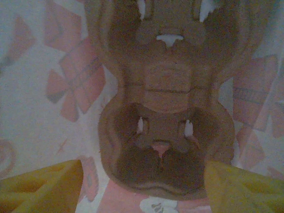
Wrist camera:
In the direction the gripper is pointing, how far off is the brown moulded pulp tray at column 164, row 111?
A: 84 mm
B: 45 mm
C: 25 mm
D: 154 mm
B
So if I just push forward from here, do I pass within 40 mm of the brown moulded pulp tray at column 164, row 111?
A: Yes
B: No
A
